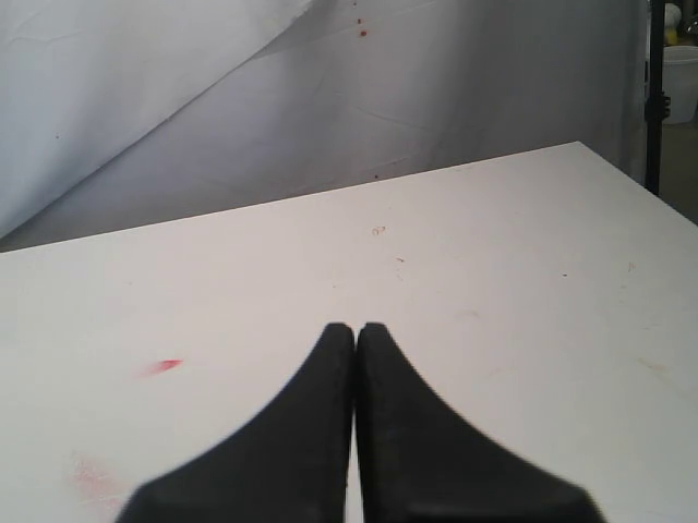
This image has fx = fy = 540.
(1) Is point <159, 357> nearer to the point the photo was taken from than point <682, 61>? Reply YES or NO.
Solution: YES
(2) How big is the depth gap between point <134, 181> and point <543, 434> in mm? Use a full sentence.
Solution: The extra depth of point <134, 181> over point <543, 434> is 645mm.
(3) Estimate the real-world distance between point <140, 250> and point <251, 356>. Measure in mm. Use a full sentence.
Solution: The direct distance between point <140, 250> and point <251, 356> works out to 281mm.
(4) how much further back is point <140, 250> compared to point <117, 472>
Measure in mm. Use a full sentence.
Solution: Depth-wise, point <140, 250> exceeds point <117, 472> by 286mm.
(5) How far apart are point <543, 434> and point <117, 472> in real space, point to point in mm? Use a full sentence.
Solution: Taking depth into account, point <543, 434> and point <117, 472> are 286mm apart.
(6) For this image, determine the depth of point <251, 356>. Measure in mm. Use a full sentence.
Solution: Point <251, 356> appears at a camera distance of 454mm.
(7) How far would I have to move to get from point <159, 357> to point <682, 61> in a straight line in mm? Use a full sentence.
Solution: The actual distance between point <159, 357> and point <682, 61> is close to 2756mm.
